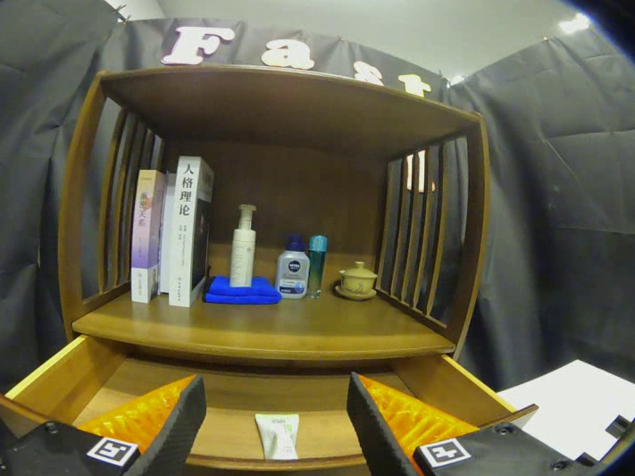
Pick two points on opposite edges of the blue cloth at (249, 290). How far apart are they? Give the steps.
Actual span: about 12.3 cm
Edges: (207, 289), (278, 291)
Apparent span = sqrt((278 - 207)^2 + (291 - 289)^2) = 71 px
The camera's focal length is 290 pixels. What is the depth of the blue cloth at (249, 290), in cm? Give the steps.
Depth = focal length * actual span / apparent span = 290 * 12.3 / 71 = 50.2 cm
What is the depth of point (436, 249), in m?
0.439
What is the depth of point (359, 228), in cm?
69.1
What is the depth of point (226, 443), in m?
0.271
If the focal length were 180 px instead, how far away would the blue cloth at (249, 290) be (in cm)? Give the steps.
Depth = focal length * actual span / apparent span = 180 * 12.3 / 71 = 31.2 cm
